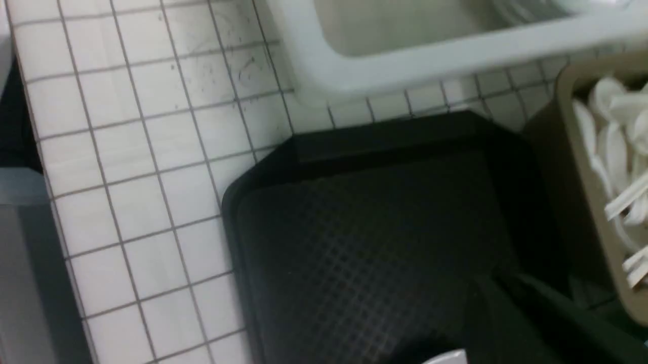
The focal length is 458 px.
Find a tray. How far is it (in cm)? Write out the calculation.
Position in the image: (364, 243)
Opposite edges: (234, 275), (548, 208)
Apparent size = √((548 − 234)² + (275 − 208)²) = 321 px
Real size ≈ 30.5 cm
Depth = focal length × real size / apparent size = 458 × 30.5 / 321 = 43.5 cm
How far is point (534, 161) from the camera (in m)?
0.454
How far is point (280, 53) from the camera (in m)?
0.419
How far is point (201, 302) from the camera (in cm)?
36.6
